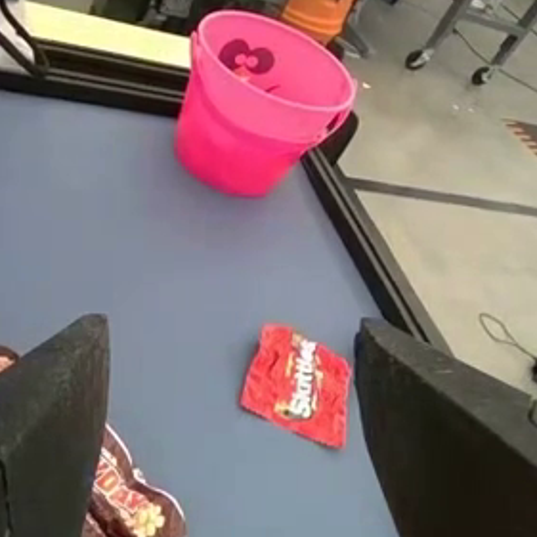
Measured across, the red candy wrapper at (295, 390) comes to 7.2cm.
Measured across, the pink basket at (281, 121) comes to 11.9cm.
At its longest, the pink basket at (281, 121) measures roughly 17.1cm.
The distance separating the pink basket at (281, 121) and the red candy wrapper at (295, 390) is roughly 20.9cm.
